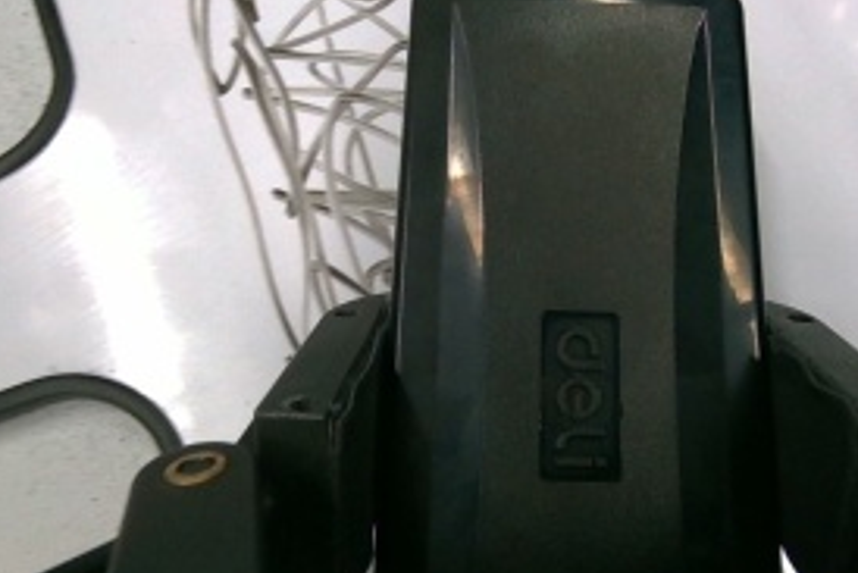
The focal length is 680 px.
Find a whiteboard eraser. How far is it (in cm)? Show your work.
Pixel: (568, 327)
Edges: (396, 317), (756, 317)
Apparent size = 756 - 396 = 360 px
True size ~ 4.1 cm
Distance from the camera = focal length * true size / apparent size = 680 * 4.1 / 360 = 7.7 cm
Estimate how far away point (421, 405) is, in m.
0.075
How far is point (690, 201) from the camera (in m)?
0.079
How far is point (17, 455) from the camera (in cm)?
10.9
